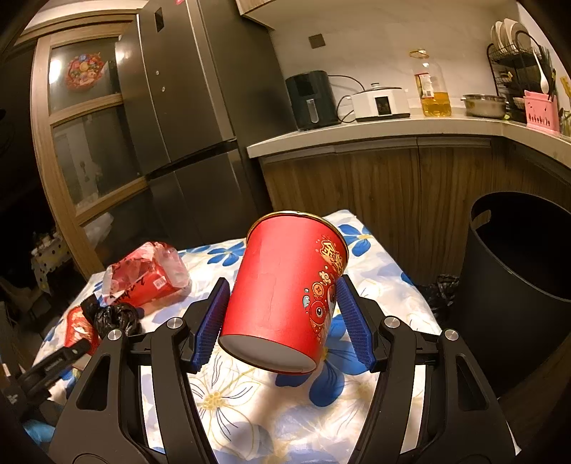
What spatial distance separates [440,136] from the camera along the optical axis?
0.516 metres

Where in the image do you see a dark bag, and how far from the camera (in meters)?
(443, 293), 0.563 meters

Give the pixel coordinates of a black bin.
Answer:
[518,278]

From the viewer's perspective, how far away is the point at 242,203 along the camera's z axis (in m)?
0.835

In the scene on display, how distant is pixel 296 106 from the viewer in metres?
0.953

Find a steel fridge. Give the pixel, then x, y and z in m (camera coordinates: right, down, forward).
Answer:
(200, 107), at (-0.310, -0.451, 0.688)

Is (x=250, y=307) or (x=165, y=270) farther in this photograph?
(x=165, y=270)

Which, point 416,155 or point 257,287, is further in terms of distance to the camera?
point 416,155

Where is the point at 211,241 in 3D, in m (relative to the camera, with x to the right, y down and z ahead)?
(-0.353, 0.070, 1.041)

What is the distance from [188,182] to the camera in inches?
35.86

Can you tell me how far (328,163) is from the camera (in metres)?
0.744

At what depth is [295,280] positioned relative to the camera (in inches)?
3.93

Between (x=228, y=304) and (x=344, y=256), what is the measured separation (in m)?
0.074

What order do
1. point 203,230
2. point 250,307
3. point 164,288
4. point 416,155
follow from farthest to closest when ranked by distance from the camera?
point 203,230 > point 416,155 > point 164,288 > point 250,307

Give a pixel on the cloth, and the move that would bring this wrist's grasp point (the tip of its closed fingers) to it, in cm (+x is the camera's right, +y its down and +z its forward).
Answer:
(250, 410), offset (-2.8, 11.6, 0.2)

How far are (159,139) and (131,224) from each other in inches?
22.82

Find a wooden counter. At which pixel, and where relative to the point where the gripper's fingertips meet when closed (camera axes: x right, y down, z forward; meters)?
(393,178), offset (0.377, -0.202, 0.535)

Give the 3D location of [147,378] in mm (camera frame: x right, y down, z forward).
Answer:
(-152, 170, 163)

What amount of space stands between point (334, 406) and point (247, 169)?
32.72 inches

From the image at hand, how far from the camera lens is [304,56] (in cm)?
99.3

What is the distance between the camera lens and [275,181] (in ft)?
2.878

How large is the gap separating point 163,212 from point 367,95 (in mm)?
1219
